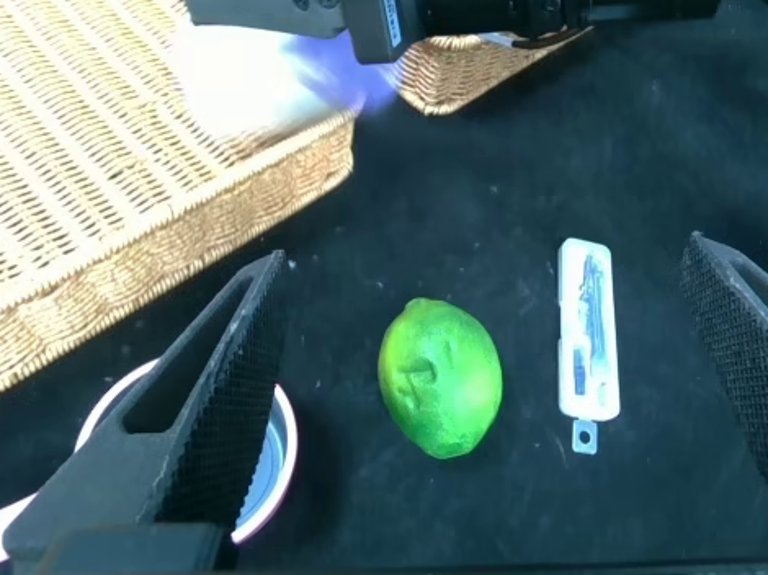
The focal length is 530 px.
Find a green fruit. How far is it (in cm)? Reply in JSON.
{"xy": [438, 360], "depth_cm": 26.2}
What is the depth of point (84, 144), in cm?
32.6
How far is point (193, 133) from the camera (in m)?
0.353
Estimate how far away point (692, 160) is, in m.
0.468
